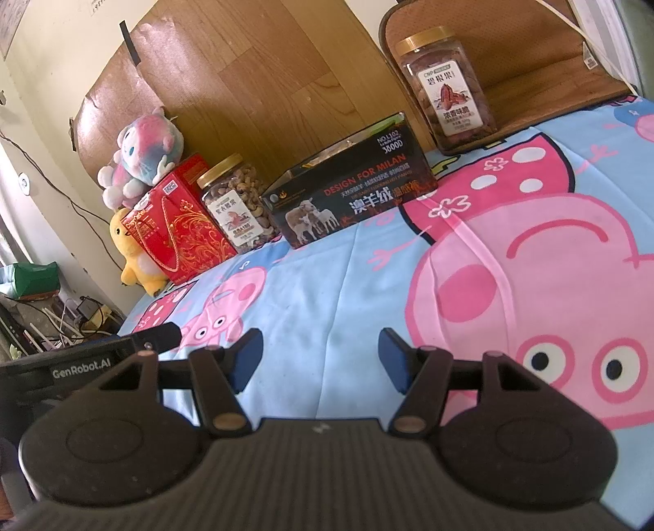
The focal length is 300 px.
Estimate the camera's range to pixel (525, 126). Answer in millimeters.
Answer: 290
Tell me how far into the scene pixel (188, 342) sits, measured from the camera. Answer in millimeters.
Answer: 348
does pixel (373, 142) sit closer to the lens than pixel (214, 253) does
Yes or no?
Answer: yes
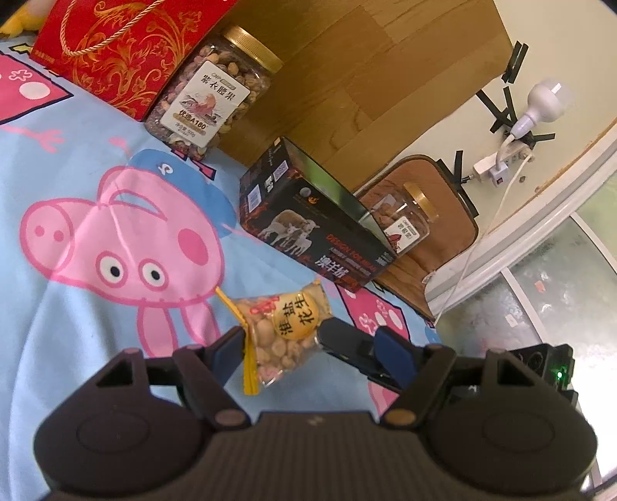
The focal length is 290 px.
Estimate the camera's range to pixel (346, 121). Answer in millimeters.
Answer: 435
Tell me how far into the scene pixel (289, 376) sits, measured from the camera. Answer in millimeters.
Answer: 211
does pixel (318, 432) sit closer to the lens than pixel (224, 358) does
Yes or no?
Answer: yes
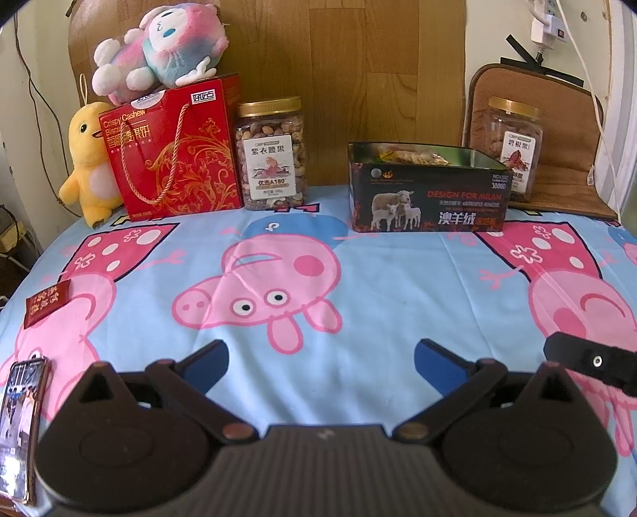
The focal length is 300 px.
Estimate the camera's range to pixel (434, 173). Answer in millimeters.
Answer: 294
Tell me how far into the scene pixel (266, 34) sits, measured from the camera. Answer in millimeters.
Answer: 351
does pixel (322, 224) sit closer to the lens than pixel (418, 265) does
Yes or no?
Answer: no
